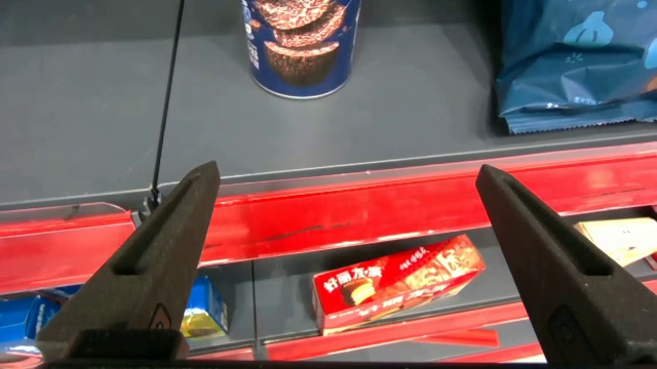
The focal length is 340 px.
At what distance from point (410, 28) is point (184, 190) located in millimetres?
232

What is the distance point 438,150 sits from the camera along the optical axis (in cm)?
19.5

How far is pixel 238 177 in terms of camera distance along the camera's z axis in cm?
17.7

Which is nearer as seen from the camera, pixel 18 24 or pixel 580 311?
pixel 580 311

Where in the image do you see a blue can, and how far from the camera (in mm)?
(301, 37), 185 mm

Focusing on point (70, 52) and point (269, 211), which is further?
point (70, 52)

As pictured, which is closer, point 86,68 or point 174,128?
point 174,128

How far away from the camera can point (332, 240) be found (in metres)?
0.192

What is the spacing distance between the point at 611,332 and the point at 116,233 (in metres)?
0.192

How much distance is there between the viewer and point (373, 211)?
187 millimetres

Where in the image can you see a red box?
[399,282]

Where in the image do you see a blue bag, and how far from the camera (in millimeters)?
[575, 62], 178 millimeters

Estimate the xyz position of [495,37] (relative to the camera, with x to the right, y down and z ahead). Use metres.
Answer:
(0.133, -0.115, 0.263)

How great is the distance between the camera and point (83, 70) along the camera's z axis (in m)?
0.219

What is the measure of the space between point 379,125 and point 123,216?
148 mm

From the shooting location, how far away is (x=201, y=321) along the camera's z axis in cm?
43.8

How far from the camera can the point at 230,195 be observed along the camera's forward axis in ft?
0.559

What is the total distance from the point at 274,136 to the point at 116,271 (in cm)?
13.1

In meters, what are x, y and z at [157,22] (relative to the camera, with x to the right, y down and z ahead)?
(-0.130, -0.123, 0.254)

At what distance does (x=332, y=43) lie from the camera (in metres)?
0.190
